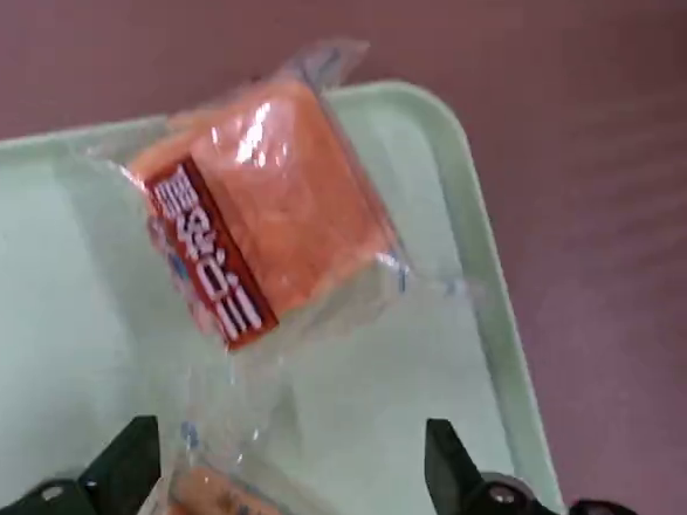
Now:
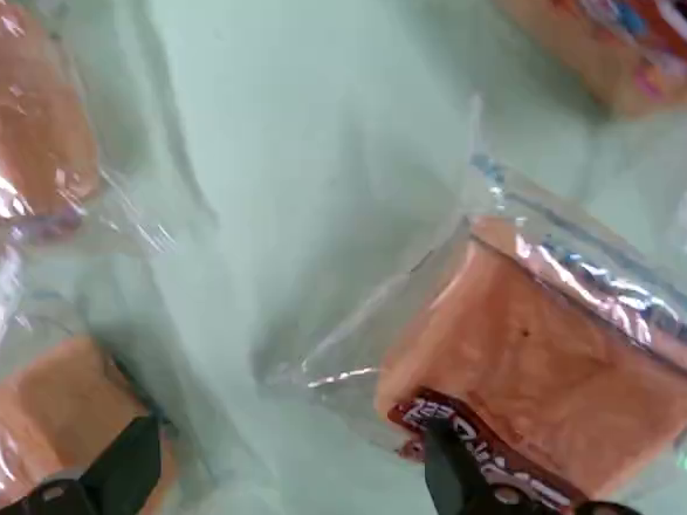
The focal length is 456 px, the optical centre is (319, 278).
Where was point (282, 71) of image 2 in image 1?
[72, 275]
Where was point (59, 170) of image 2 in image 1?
out of view
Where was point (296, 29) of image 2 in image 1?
[88, 240]
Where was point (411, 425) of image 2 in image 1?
moved
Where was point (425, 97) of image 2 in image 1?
hidden
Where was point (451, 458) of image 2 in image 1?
on the gripper
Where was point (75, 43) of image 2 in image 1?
out of view
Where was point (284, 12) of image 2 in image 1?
[78, 225]
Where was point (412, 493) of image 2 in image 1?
out of view
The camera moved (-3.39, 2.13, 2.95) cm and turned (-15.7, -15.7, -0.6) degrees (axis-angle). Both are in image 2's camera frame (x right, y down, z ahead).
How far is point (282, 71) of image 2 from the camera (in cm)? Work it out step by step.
In image 1: (72, 275)
Lens distortion: small
Corrected for the turn = (72, 275) rotated by (15.7, 15.7, 0.6) degrees = (211, 151)
Parallax in y = 151 - 71 = 80 px
Pixels from centre = 151 - 278 = -127 px
Depth = (focal length · move down - pixels from centre · move ahead) / parallax = (456 · 2.13 - (-127) · 2.95) / 80 = (971.28 - (-374.65)) / 80 = 1345.93 / 80 = 16.8 cm
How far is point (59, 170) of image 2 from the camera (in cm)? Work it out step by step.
In image 1: out of view, so can't triangulate
Depth ≈ 15.4 cm
